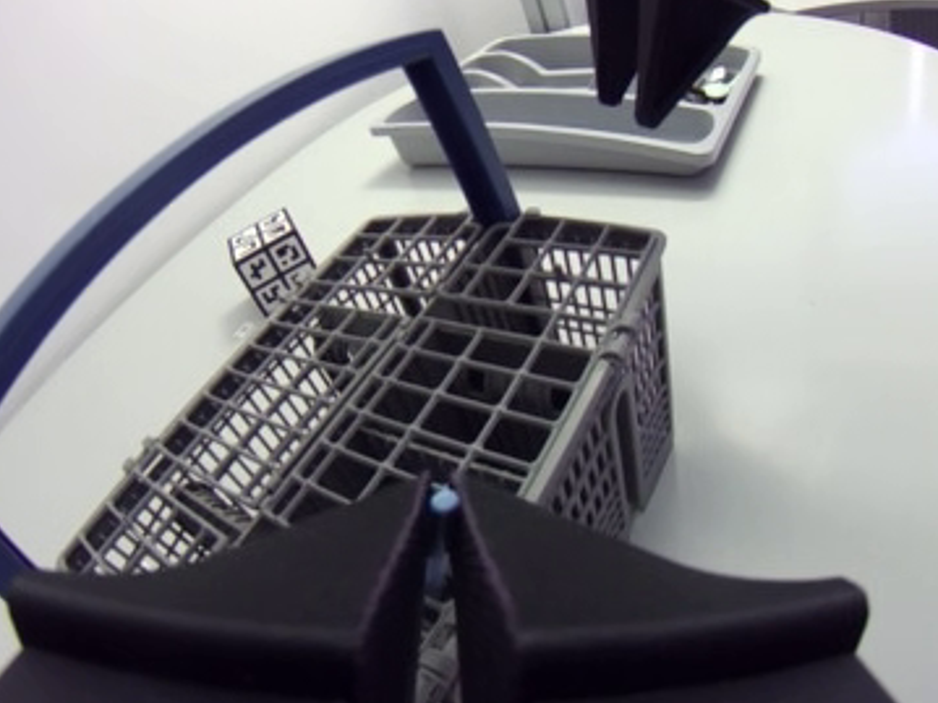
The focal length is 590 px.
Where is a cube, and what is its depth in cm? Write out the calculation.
Pixel: (267, 246)
Edge pixels: (243, 278), (305, 244)
Span in pixels = sqrt((305 - 243)**2 + (278 - 244)**2) = 71 px
Physical span ~ 5.8 cm
Distance = focal length * physical span / span in pixels = 590 * 5.8 / 71 = 48.2 cm
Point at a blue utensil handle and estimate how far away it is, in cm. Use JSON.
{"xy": [419, 53], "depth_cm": 18.1}
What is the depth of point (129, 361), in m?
0.526
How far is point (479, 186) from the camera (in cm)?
22.5
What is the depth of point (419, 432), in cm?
17.5
